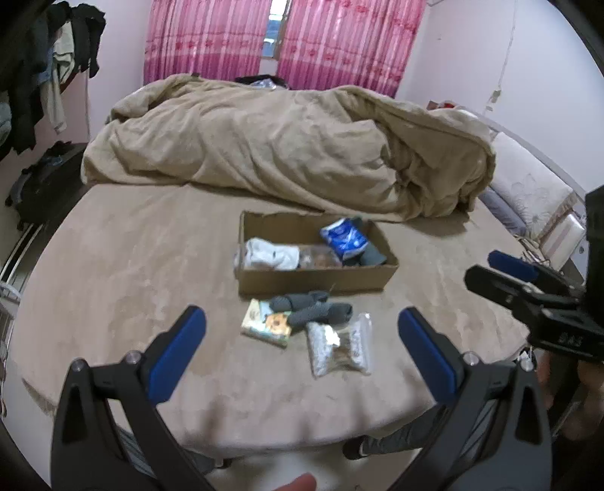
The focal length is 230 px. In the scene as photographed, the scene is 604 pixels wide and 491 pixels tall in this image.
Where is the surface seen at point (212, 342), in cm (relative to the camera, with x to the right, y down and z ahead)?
(-11.6, 12.9, 27.2)

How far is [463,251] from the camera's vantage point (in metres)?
0.589

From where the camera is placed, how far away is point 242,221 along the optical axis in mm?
352

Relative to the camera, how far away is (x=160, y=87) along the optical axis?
45.7 cm

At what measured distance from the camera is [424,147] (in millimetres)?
473

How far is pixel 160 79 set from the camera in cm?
177.0

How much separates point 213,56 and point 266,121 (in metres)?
2.335

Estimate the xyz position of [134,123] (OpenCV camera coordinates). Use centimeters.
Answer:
(-43.1, -31.4, 42.6)

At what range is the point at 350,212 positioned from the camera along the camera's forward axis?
551 millimetres

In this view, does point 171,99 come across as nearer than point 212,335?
No

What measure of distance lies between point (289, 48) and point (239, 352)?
2785 millimetres

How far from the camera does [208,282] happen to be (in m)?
0.335

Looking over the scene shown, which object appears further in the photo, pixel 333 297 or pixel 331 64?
pixel 331 64

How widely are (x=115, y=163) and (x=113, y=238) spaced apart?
10.58 inches

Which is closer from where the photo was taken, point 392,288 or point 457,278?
point 392,288

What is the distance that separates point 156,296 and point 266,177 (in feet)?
1.093

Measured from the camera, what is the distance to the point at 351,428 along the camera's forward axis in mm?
233
